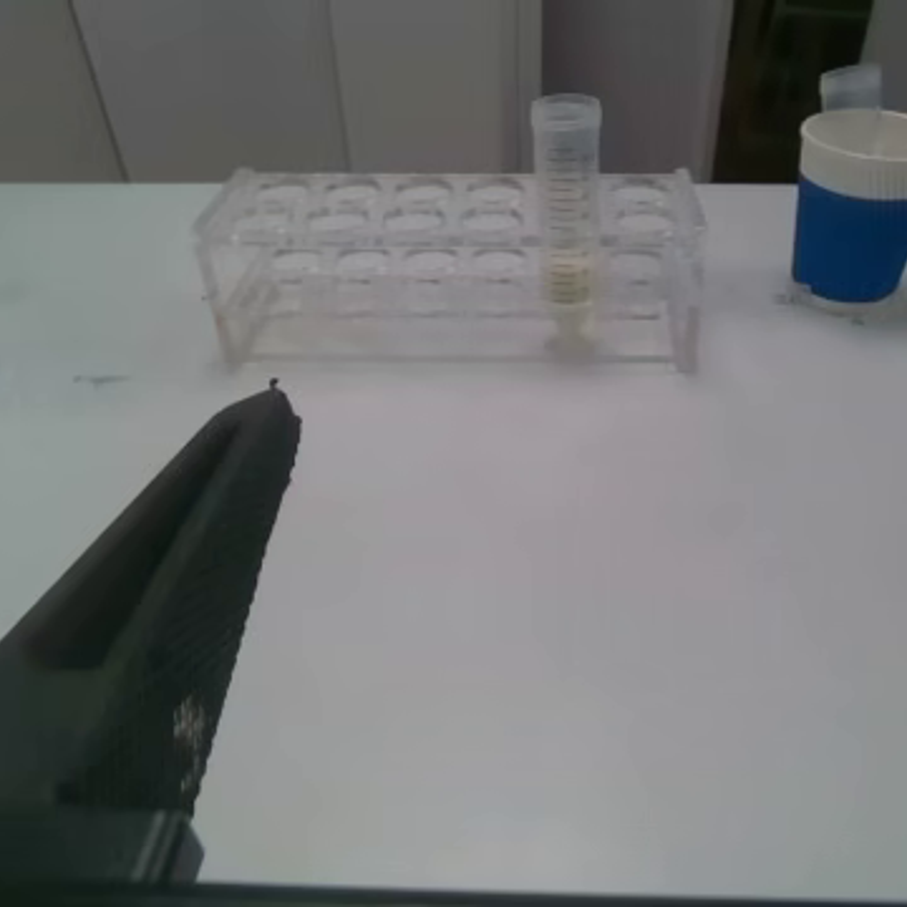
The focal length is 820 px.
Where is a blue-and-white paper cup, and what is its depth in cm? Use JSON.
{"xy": [860, 217], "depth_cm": 41.6}
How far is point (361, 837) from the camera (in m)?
0.23
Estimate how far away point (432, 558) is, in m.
0.32
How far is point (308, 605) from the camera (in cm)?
29.9
